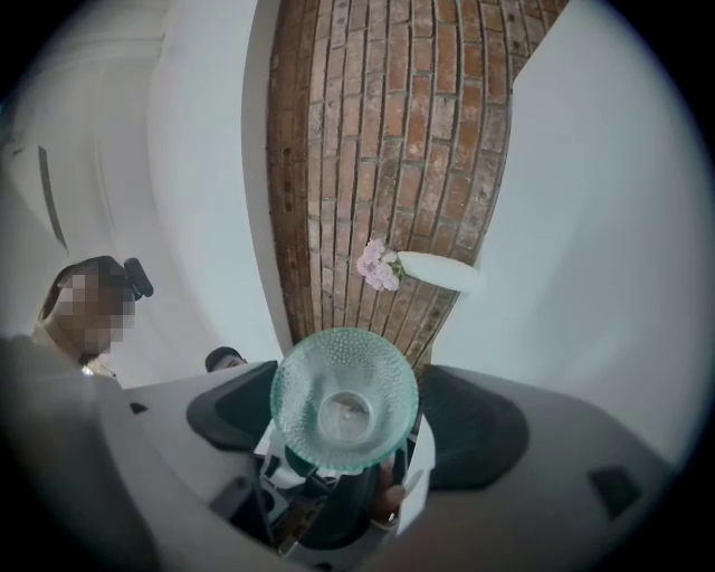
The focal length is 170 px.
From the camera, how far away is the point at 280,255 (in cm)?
69.7

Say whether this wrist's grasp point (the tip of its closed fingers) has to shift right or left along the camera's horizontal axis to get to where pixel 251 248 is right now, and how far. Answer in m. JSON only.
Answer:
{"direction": "left", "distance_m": 0.342}

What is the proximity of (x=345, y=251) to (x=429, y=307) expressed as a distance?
1.081ft

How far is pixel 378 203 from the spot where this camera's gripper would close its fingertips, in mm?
431

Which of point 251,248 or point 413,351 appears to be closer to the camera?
point 251,248

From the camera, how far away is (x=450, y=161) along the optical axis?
1.001 feet

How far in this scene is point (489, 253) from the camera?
30.7 cm

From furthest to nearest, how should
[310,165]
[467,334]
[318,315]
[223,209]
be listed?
[318,315], [223,209], [310,165], [467,334]

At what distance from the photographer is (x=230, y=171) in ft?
1.347

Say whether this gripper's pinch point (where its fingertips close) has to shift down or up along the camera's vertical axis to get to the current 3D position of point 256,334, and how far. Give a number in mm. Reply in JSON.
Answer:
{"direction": "down", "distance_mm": 245}

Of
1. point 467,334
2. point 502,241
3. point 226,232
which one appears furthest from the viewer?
point 226,232

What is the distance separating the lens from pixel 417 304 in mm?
526

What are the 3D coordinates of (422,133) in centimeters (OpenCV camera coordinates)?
(16.7, -35.1, 29.8)

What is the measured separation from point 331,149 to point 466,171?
0.359 meters

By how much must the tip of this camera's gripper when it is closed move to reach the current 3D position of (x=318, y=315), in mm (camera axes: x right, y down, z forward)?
(-146, 96, 677)

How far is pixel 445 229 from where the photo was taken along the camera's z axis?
387 millimetres

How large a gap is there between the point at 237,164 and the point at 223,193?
13.6 cm

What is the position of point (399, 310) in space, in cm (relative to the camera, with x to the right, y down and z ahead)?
(16.7, 9.0, 56.9)

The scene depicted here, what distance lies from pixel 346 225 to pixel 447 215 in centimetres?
28.6

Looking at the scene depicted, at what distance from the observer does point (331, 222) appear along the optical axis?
0.522 m

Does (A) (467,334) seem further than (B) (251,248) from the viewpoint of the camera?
No

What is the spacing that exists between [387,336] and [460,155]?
2.082 ft

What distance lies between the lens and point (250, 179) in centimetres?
43.2

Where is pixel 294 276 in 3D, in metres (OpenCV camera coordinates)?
(-0.252, -0.034, 0.727)

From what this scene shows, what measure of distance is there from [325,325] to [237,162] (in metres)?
0.738

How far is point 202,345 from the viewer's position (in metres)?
1.838

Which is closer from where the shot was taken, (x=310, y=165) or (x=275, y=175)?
(x=310, y=165)
